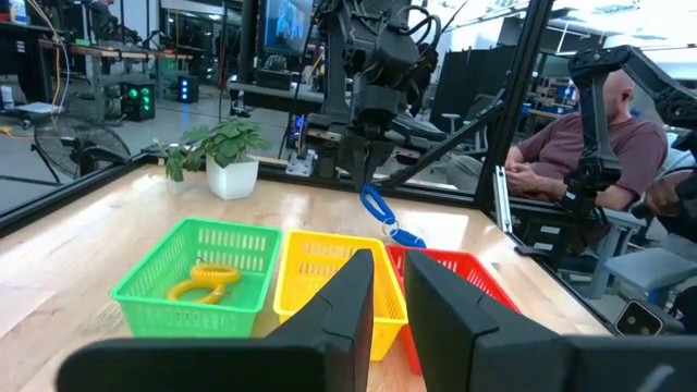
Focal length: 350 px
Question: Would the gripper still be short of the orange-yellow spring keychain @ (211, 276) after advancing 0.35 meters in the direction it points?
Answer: no

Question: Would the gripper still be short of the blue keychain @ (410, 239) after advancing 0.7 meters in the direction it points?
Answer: no

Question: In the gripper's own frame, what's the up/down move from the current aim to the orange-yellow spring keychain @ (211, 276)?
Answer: That's 0.14 meters down, gripper frame.

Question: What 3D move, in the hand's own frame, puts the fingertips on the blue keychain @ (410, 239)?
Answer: Go 0.08 meters to the right, 0.19 meters down and 0.40 meters forward.

